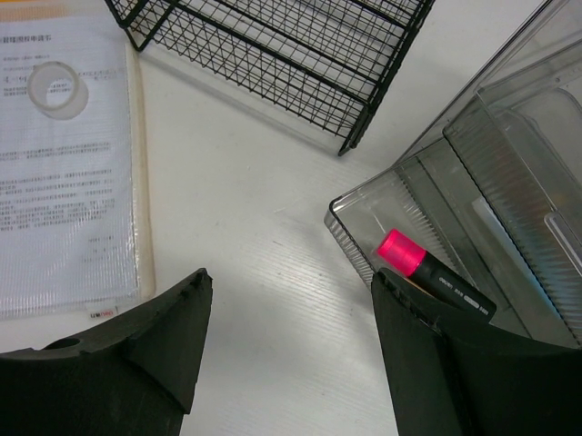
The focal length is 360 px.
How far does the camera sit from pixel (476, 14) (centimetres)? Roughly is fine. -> 41 cm.
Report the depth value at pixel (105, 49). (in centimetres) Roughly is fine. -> 37 cm or so.
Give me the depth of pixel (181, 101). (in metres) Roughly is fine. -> I'd estimate 0.37 m.
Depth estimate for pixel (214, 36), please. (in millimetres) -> Roughly 388 mm.
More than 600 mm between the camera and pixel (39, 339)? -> No.
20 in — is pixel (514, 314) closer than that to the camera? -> Yes.
